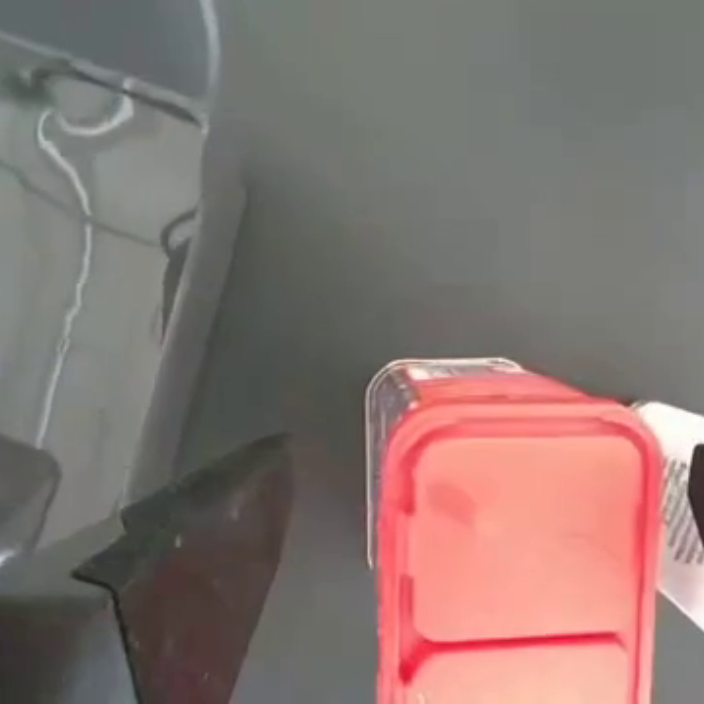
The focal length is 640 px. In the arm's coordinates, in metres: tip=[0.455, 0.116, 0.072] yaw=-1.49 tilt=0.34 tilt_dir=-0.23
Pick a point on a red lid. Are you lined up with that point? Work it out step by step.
Red lid: pixel (521, 480)
Spot straight below the gripper: (498, 461)
Offset right in the image ~ 0.002 m
Offset up in the image ~ -0.001 m
Image right, in the arm's axes = (cos(yaw), sin(yaw)) = (cos(-1.49), sin(-1.49)) = (0.081, -0.997)
Image up, in the arm's axes = (-sin(yaw), cos(yaw)) = (0.997, 0.081)
Move = offset right * image right + offset up * image up = 0.002 * (0.081, -0.997) + (-0.001) * (0.997, 0.081) = (-0.001, -0.002) m
Goal = tip + move = (0.455, 0.116) + (-0.001, -0.002) = (0.454, 0.114) m
Length of the move = sqrt((-0.001)**2 + (-0.002)**2) = 0.002 m
Lined up (within 0.02 m)? 0.002 < 0.02, so yes
